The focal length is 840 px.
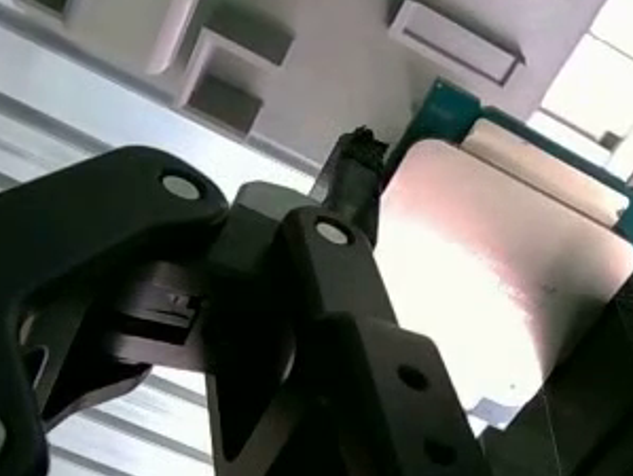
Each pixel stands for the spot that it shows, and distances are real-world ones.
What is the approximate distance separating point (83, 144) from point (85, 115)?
0.01m

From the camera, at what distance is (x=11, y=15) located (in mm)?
383

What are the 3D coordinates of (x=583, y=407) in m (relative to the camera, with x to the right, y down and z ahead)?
(0.045, 0.029, 0.137)

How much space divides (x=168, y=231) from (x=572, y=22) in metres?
0.29

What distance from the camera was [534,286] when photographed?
5.74 inches

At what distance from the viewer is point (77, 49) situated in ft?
1.27

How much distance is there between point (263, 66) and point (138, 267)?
24.2 cm

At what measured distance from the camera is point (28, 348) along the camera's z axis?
0.09m

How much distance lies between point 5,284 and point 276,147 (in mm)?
315

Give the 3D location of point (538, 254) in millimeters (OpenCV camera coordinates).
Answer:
(39, 3, 146)

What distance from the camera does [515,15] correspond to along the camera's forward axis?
351 millimetres

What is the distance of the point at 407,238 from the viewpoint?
146 millimetres

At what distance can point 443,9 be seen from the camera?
1.160 ft

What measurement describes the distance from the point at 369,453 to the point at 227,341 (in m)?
0.04

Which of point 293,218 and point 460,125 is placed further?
point 460,125

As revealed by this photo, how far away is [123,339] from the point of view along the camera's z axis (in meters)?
0.11

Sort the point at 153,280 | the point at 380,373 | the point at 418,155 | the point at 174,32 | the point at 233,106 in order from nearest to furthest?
the point at 380,373 < the point at 153,280 < the point at 418,155 < the point at 174,32 < the point at 233,106

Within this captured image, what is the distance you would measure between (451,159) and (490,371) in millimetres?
38

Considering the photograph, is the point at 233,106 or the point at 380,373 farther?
the point at 233,106

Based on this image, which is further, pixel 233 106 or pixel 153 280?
pixel 233 106

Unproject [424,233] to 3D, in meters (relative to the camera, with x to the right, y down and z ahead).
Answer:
(0.019, -0.001, 0.146)

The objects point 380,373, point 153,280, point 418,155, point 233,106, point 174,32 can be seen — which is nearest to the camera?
point 380,373

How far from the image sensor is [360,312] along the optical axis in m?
0.10
